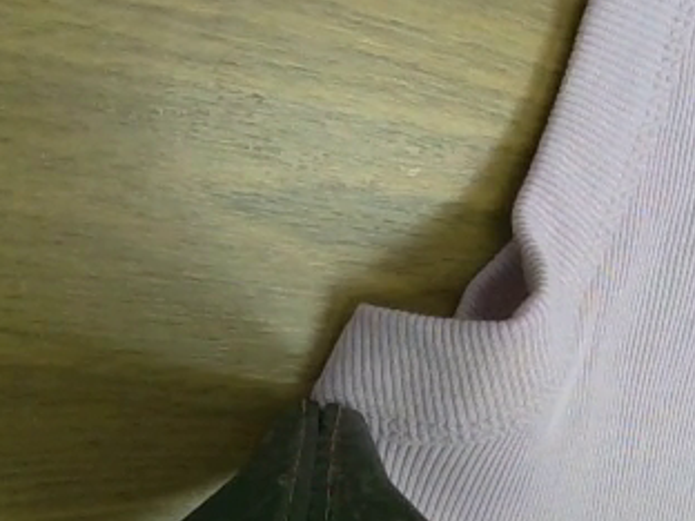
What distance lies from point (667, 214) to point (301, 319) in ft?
0.266

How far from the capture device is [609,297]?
17.5 centimetres

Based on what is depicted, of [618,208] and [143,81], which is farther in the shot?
[618,208]

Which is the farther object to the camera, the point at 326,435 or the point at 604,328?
the point at 604,328

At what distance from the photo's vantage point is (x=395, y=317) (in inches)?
5.89

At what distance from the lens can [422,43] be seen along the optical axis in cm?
14.4

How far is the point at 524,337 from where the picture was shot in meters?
0.157

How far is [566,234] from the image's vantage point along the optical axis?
16.3 centimetres

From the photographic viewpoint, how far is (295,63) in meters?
0.136

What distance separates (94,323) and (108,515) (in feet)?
0.106

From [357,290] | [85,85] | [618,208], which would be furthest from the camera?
[618,208]

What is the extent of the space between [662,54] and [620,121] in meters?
0.015

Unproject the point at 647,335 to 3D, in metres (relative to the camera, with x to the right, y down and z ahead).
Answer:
(0.063, 0.016, 0.182)

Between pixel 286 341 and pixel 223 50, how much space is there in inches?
1.86

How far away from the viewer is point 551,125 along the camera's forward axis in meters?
0.158

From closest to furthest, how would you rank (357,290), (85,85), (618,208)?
(85,85) → (357,290) → (618,208)

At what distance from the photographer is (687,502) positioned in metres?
0.199

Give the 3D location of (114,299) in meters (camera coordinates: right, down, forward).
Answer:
(-0.035, 0.006, 0.131)

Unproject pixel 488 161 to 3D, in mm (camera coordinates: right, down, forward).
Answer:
(25, -17, 155)

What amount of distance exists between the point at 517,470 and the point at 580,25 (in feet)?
0.276

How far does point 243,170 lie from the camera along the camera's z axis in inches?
5.34

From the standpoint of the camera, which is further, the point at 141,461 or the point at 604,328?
the point at 604,328

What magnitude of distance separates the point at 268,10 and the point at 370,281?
0.047m
